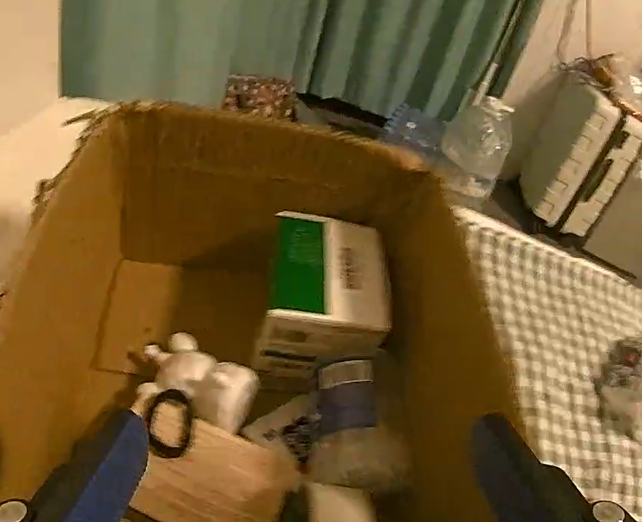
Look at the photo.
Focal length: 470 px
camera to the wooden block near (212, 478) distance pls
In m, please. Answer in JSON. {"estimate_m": 0.228}
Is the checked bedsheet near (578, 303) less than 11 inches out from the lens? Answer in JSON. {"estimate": false}
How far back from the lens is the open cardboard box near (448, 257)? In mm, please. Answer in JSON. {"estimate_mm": 271}
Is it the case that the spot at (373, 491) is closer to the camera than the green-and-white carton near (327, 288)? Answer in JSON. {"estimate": true}
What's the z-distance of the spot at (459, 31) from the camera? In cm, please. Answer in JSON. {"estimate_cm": 174.7}
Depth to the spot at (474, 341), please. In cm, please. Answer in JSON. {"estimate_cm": 23.3}
